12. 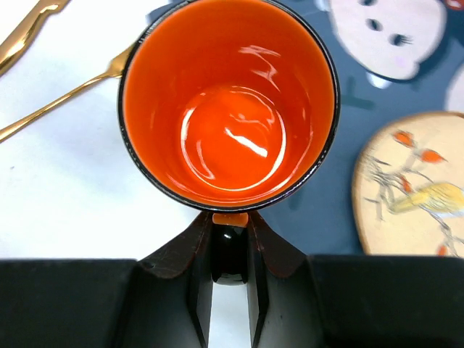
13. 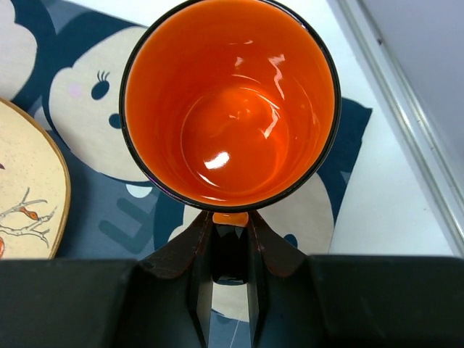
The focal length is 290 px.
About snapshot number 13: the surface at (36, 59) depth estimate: 25cm.
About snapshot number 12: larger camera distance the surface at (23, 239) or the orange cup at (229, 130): The surface at (23, 239).
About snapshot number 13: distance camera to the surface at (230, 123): 16cm.
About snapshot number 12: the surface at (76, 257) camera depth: 27cm.
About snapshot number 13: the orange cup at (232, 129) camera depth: 16cm.
